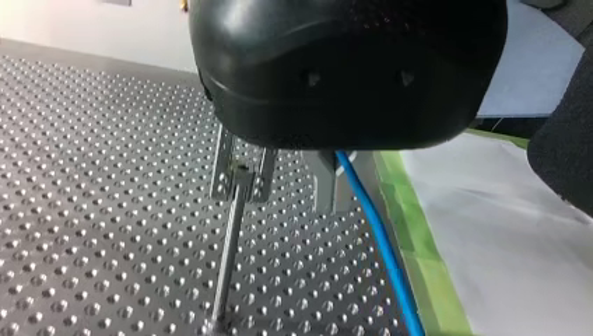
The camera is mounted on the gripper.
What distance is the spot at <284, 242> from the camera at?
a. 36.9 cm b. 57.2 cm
a. 36.9 cm
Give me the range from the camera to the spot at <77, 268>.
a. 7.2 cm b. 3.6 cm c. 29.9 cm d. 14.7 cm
c. 29.9 cm
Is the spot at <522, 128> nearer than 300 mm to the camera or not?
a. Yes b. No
b. No
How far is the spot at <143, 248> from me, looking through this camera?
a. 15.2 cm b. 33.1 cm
b. 33.1 cm
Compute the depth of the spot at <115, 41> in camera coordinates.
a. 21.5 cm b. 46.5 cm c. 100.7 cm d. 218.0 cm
c. 100.7 cm
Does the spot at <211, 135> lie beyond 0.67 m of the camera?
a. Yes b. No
b. No
